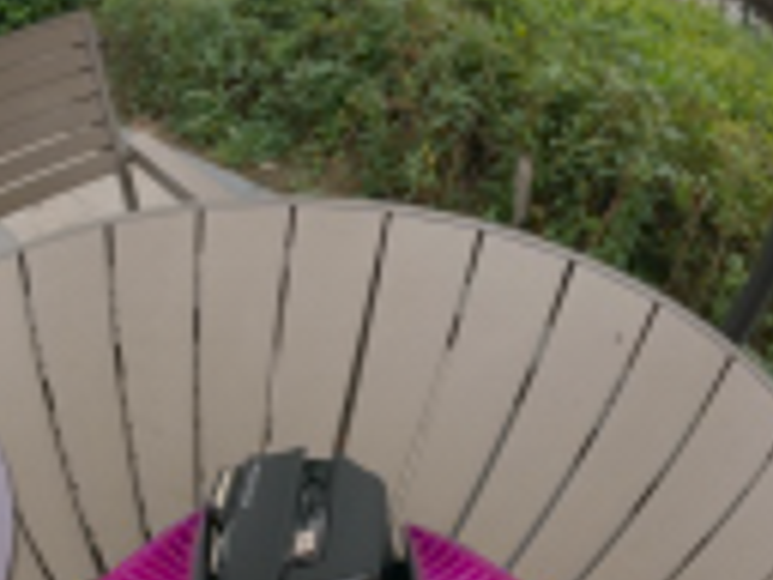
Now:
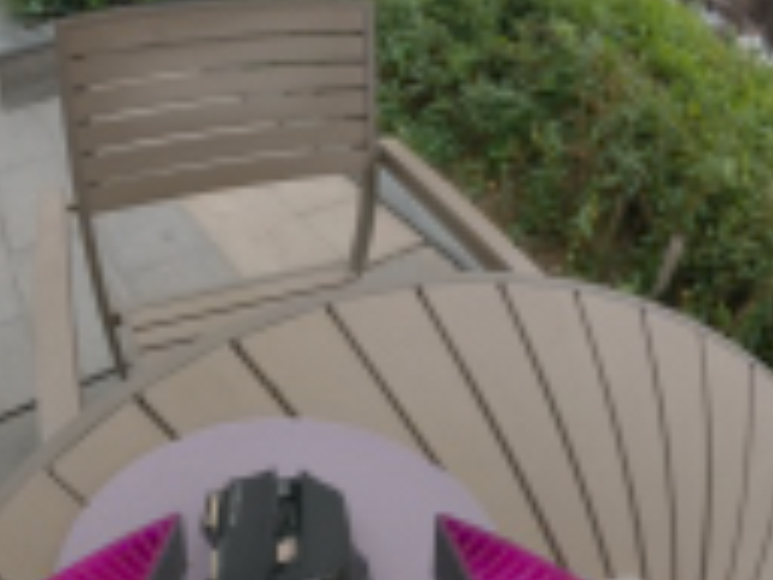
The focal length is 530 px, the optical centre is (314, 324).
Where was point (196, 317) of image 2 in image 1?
hidden
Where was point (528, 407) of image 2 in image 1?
[96, 334]
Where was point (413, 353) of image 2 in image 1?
[0, 309]
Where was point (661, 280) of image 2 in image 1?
[518, 208]
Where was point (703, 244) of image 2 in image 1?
[553, 158]
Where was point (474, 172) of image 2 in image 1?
[312, 154]
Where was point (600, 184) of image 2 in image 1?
[429, 128]
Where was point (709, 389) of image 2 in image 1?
[393, 268]
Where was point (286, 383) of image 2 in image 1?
out of view
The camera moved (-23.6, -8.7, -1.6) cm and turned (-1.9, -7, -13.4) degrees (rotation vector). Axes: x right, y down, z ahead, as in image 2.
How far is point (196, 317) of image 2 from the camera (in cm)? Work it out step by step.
Match in image 1: hidden, so can't triangulate
Depth ~ 87.7 cm
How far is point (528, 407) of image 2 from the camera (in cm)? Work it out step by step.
Match in image 1: (96, 334)
Lens distortion: too large to triangulate
Depth ~ 33.4 cm
